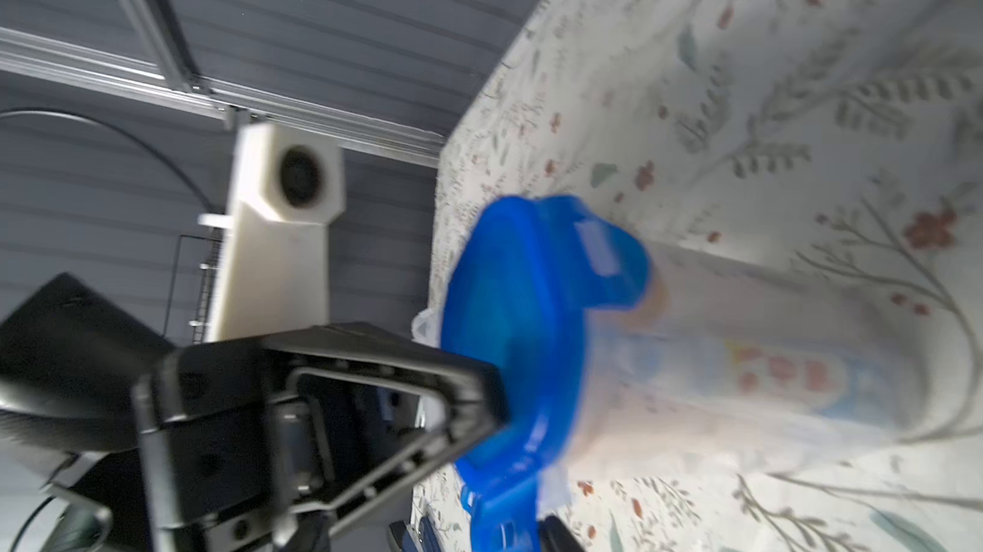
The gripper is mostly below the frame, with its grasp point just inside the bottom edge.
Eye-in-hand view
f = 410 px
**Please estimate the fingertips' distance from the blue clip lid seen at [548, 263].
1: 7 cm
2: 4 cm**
1

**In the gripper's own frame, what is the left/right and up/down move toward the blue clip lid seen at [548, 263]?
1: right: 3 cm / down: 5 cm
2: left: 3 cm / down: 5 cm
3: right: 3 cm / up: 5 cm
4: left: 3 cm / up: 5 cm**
3

